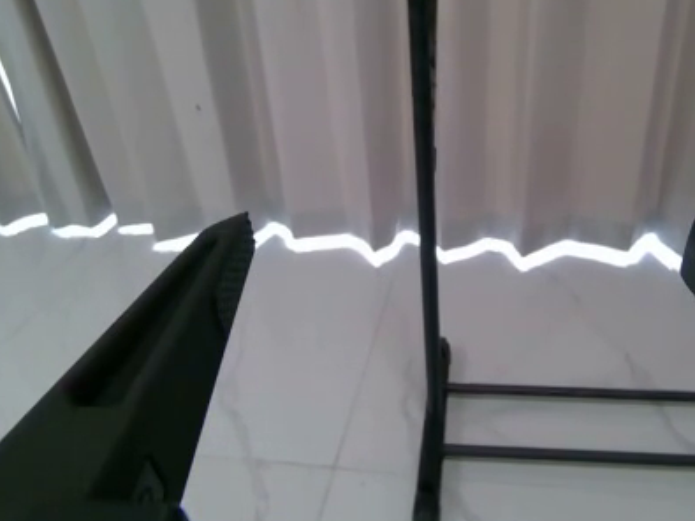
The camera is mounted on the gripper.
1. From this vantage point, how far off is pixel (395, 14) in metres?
Approximately 1.14 meters.
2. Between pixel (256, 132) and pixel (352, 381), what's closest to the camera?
Pixel (352, 381).
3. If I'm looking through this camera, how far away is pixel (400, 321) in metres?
Approximately 1.22 meters.
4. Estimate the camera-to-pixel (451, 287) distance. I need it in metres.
Approximately 1.28 meters.
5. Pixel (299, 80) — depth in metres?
Approximately 1.25 meters.
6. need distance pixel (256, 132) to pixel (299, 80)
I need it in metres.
Approximately 0.18 meters.
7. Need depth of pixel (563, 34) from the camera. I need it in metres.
Approximately 1.07 meters.
